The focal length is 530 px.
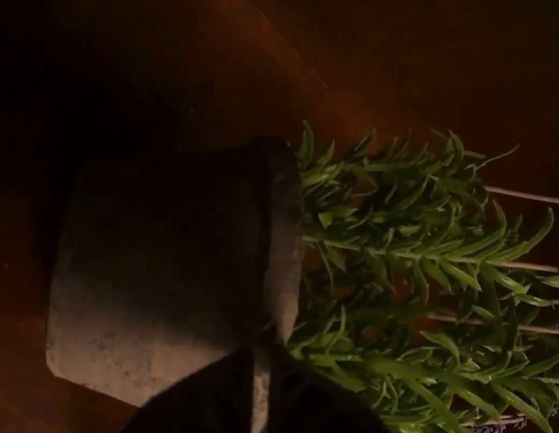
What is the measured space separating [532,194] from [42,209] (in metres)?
0.449

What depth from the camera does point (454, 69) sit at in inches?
12.79

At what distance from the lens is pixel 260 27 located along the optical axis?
0.298 meters

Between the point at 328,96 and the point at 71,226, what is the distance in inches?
9.51

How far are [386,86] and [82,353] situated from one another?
0.273 meters

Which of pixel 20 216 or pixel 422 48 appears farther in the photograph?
pixel 422 48

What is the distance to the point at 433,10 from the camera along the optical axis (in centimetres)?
27.9

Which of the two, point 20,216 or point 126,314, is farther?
point 20,216

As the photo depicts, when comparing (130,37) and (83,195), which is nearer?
(83,195)

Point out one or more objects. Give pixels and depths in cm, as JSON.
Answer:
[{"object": "pot", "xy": [159, 274], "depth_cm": 13.5}]

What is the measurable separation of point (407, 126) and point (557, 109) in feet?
0.342

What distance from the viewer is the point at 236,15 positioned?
0.917ft

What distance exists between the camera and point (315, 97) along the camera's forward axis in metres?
0.353

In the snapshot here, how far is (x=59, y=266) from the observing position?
16.2 cm

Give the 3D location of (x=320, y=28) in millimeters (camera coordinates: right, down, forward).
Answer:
(25, -111, 303)

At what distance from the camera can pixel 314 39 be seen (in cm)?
31.3

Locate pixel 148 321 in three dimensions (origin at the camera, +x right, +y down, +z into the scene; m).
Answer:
(-0.034, 0.028, 0.135)

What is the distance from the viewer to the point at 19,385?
0.537 feet
